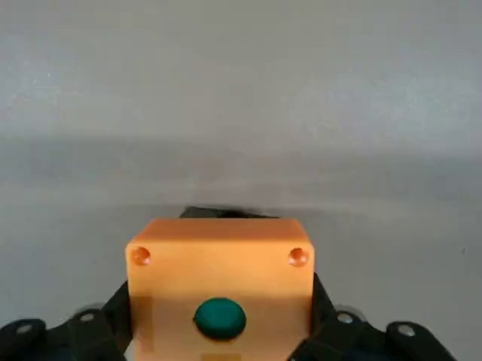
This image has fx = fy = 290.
Q1. Give the distance from the end effector fingertips to the orange button box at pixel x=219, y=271. Give it in mm. Digits only.
A1. 43

Q2. Give the distance from the end effector fingertips to the green button. Give it in mm. Digits only.
A2. 36

